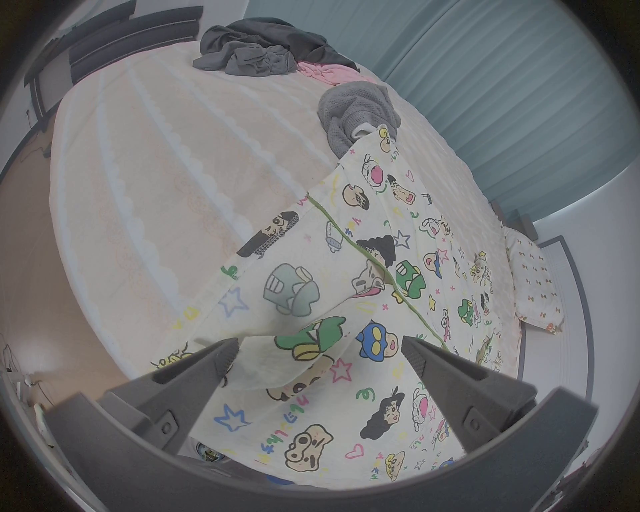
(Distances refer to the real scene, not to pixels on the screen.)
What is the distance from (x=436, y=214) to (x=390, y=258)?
0.604 ft

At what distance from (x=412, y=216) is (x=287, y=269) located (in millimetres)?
210

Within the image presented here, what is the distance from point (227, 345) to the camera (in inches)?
3.17

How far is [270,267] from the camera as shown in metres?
0.143

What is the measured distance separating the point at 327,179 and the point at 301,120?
14.6 centimetres

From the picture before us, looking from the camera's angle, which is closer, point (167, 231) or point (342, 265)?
point (167, 231)

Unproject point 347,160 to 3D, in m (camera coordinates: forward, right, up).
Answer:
(0.231, 0.042, 0.139)

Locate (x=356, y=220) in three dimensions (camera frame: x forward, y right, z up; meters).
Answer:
(0.199, 0.045, 0.041)

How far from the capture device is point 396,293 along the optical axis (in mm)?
185

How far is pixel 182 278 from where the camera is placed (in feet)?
0.364

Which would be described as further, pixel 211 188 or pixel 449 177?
pixel 449 177

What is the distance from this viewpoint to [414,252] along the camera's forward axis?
0.215 metres

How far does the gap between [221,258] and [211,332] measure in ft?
0.188

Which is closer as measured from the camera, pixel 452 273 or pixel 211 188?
pixel 211 188

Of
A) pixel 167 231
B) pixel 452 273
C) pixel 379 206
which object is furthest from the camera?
pixel 452 273

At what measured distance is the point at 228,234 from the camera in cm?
13.7

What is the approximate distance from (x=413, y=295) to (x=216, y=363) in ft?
0.679

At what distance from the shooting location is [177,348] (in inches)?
3.64

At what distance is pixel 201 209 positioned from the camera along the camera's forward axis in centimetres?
13.3

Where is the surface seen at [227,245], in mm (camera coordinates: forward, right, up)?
(134, -77, 9)

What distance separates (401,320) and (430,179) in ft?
1.276

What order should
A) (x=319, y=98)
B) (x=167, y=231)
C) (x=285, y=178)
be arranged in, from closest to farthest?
(x=167, y=231), (x=285, y=178), (x=319, y=98)

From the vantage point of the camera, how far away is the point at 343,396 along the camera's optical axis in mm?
128
